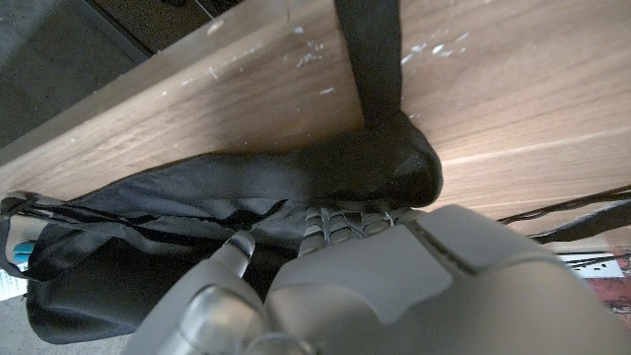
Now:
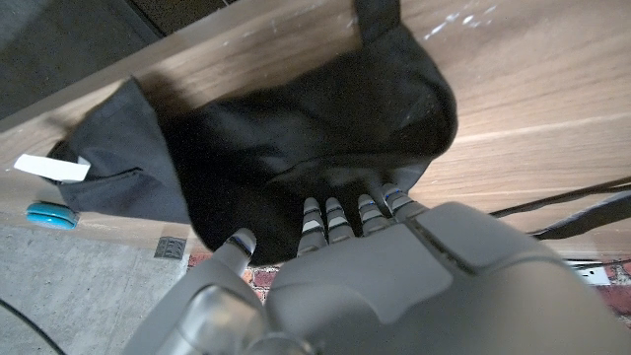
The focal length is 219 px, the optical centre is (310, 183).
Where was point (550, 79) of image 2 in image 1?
[542, 100]
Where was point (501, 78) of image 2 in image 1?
[485, 103]
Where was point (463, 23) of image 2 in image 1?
[433, 53]
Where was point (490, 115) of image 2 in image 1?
[478, 139]
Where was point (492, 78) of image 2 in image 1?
[475, 104]
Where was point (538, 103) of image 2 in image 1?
[531, 123]
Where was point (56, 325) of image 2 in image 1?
out of view
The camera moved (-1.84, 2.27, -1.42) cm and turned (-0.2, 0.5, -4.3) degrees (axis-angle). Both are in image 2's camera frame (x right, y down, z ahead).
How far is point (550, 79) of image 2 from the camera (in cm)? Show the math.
Same point in image 1: (542, 100)
Lens distortion: small, but non-square pixels can throw off triangulation
Estimated depth ≈ 11.3 cm
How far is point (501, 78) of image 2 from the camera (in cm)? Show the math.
Same point in image 1: (485, 103)
Lens distortion: small, but non-square pixels can throw off triangulation
Estimated depth ≈ 11.4 cm
